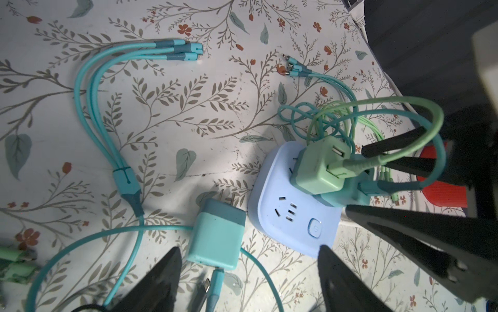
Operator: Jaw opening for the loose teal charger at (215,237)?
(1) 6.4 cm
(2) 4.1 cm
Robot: (2) 4.1 cm
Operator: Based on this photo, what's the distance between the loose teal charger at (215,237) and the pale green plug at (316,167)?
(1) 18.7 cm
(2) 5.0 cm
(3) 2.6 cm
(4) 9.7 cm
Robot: (4) 9.7 cm
